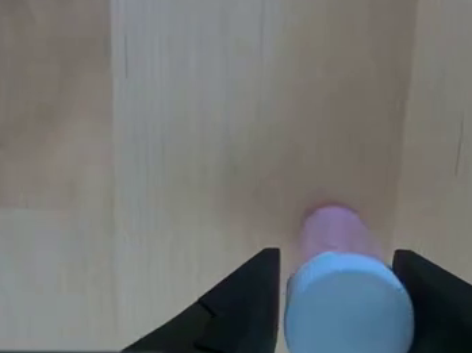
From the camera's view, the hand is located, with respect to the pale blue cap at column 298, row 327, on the right.
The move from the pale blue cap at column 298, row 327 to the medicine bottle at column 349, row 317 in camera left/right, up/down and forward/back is 1.0 centimetres right, 0.2 centimetres up and 0.1 centimetres back.
